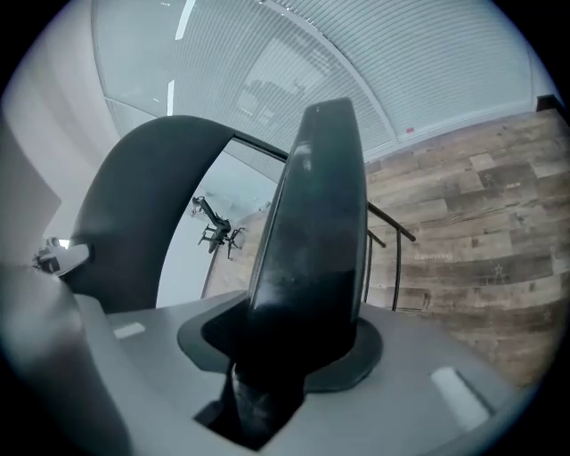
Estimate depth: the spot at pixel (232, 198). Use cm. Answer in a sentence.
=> In this image, the depth of the spot at pixel (232, 198) is roughly 201.2 cm.
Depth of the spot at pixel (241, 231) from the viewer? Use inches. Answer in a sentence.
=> Measured from the camera, the spot at pixel (241, 231) is 103.1 in away.
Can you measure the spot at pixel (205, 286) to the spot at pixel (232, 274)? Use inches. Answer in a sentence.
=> As the crow flies, the spot at pixel (205, 286) to the spot at pixel (232, 274) is 62.5 in.
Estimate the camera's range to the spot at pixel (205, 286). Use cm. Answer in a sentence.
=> The camera sees the spot at pixel (205, 286) at a depth of 314.0 cm.
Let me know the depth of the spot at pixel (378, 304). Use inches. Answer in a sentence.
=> Looking through the camera, the spot at pixel (378, 304) is about 21.5 in away.
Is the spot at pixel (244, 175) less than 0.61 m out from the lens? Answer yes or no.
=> No
